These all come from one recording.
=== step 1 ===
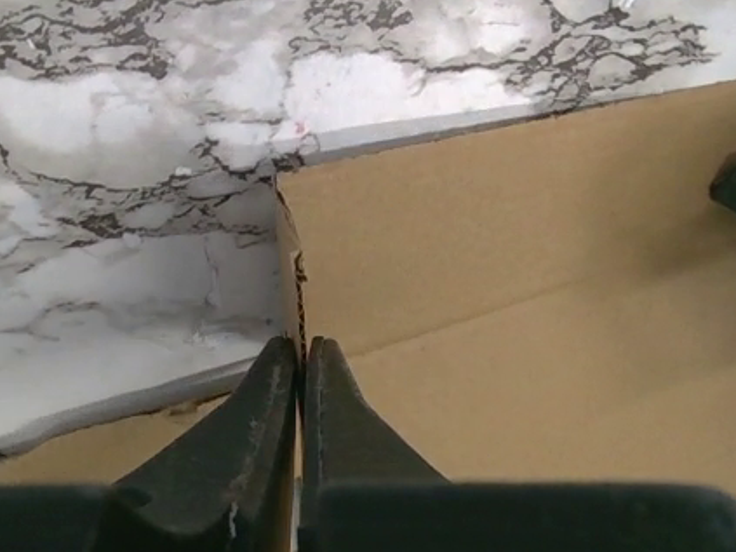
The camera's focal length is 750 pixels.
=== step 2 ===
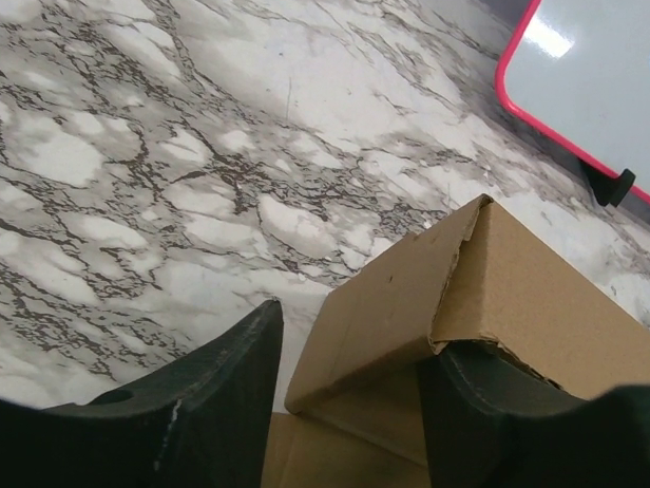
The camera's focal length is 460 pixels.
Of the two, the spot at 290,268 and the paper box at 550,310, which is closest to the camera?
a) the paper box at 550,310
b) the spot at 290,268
a) the paper box at 550,310

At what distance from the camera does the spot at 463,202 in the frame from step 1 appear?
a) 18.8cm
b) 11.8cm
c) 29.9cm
a) 18.8cm

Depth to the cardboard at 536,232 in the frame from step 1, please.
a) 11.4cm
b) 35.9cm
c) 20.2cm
c) 20.2cm

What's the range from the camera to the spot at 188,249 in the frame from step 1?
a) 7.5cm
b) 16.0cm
b) 16.0cm

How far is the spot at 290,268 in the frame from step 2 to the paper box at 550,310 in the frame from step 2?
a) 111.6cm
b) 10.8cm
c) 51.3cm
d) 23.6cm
b) 10.8cm

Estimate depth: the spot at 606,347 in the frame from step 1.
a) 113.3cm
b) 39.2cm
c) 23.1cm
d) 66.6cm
c) 23.1cm

